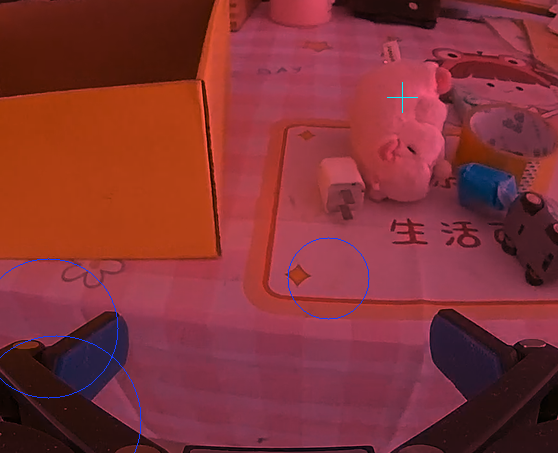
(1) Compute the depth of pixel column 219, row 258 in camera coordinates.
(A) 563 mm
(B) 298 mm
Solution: B
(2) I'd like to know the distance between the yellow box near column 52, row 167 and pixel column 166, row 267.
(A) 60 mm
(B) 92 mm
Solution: B
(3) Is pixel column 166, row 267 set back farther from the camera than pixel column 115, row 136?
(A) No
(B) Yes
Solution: B
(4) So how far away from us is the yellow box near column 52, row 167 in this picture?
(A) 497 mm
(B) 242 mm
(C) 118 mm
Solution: B
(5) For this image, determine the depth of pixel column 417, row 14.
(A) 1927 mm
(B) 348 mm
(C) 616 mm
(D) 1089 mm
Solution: C
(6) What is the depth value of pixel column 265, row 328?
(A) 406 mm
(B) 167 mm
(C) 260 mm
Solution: C
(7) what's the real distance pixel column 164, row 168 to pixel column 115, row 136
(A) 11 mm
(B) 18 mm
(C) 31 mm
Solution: C
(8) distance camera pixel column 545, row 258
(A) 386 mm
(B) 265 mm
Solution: B
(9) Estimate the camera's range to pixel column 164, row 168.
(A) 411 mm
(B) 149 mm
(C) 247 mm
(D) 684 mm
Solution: C
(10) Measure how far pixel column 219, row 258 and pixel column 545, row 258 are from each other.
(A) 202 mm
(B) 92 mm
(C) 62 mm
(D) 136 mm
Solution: A
